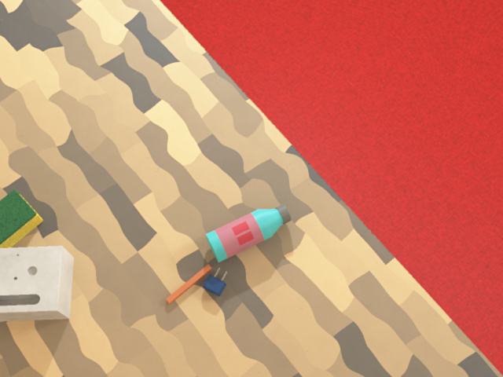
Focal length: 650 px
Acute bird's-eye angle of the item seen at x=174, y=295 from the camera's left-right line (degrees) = 41
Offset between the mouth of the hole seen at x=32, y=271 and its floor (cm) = 0.6
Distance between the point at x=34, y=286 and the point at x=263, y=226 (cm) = 35.7
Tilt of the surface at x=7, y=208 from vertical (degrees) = 90
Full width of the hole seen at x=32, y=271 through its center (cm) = 1.5
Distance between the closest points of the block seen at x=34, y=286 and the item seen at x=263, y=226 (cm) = 21.7
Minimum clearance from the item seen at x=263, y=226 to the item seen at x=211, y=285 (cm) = 0.8
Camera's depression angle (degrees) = 68
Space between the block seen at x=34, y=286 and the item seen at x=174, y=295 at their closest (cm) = 15.1
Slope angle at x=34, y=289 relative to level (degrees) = 0
